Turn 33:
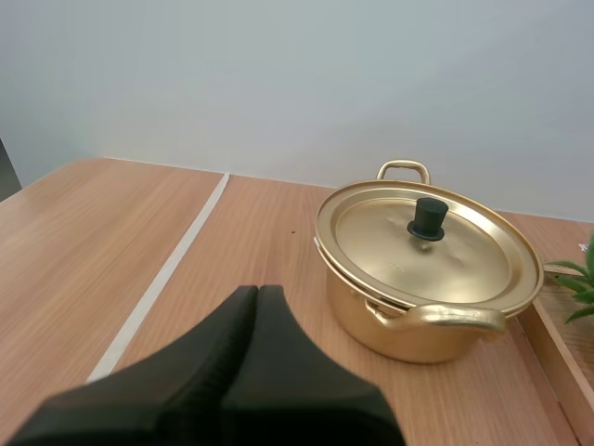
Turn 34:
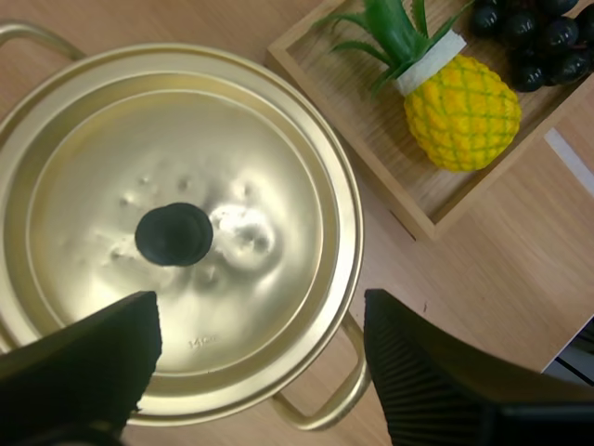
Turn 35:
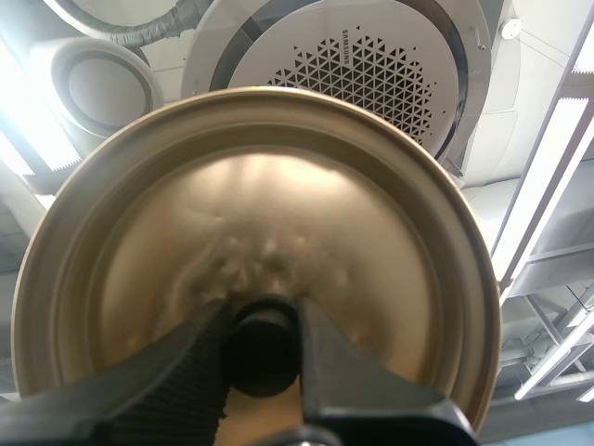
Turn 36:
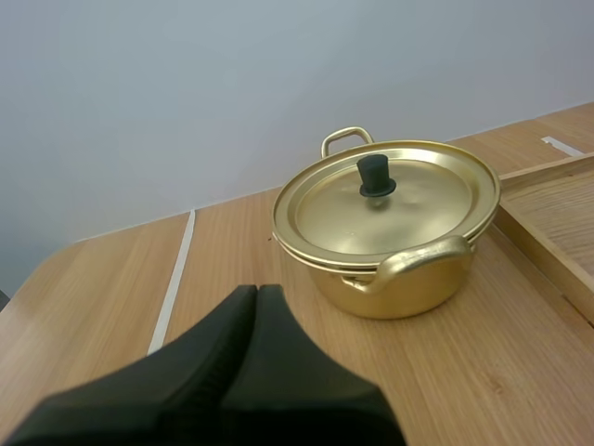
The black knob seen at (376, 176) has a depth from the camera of 0.263 m.
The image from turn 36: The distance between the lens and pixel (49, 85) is 0.400 m.
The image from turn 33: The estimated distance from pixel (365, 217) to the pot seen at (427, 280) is 0.080 m.
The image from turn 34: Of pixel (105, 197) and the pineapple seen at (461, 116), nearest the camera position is pixel (105, 197).
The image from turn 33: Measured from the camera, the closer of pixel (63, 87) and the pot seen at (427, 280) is the pot seen at (427, 280).
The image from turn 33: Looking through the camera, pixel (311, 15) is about 0.387 m away.
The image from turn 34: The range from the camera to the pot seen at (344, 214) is 0.175 m.
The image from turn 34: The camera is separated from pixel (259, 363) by 0.170 m.
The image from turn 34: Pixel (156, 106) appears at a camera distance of 0.164 m.
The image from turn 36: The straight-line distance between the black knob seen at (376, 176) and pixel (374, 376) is 0.138 m.
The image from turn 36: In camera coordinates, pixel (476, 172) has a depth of 0.273 m.
